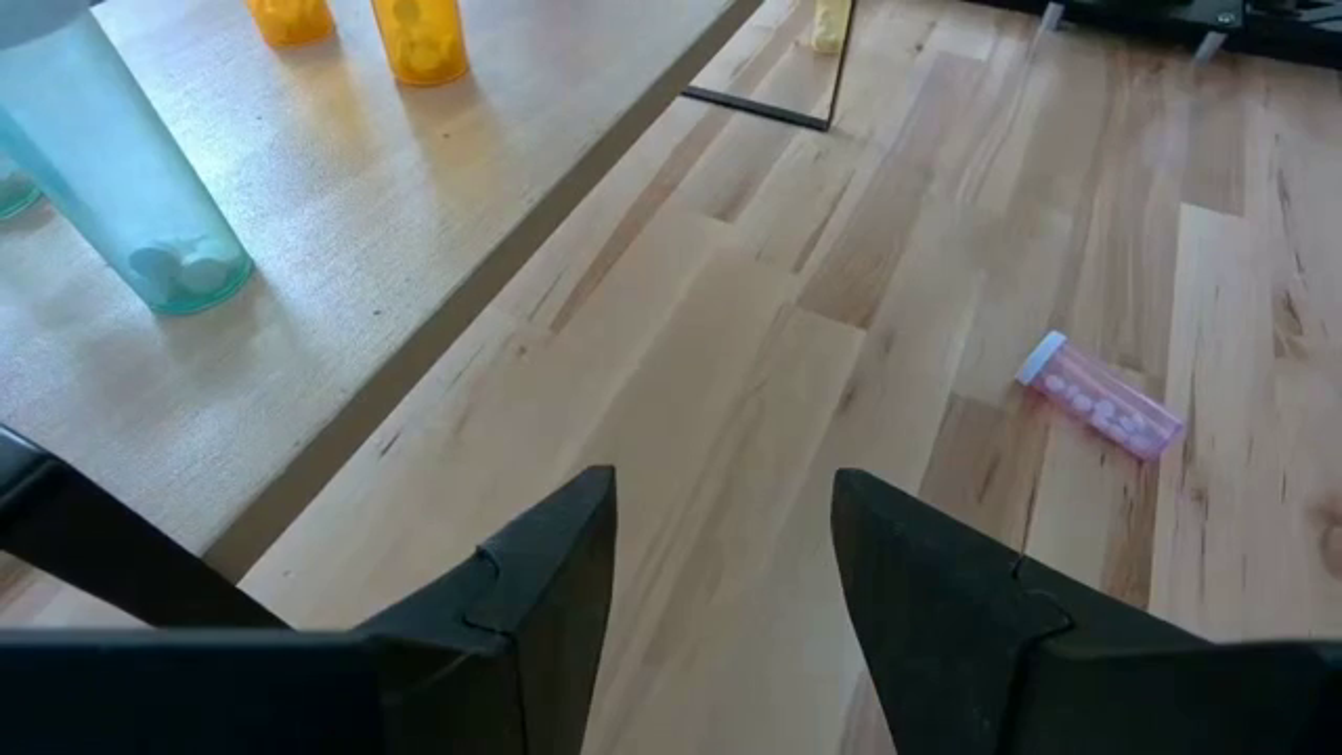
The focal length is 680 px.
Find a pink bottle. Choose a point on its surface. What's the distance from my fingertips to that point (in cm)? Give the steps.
Where the fingertips would meet: at (738, 501), depth ≈ 11.0 cm
Pink bottle: at (1064, 374), depth ≈ 29.2 cm
Forward = object depth - fingertip depth = 29.2 - 11.0 = 18.2 cm
Right of the fingertips ≈ 15.8 cm
Down from the fingertips ≈ -2.3 cm
Total distance = √(forward² + right² + down²) = √(18.2² + 15.8² + (-2.3)²) = 24.2 cm
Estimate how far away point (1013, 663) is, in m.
0.062
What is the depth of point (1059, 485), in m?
0.278
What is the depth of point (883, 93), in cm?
46.0
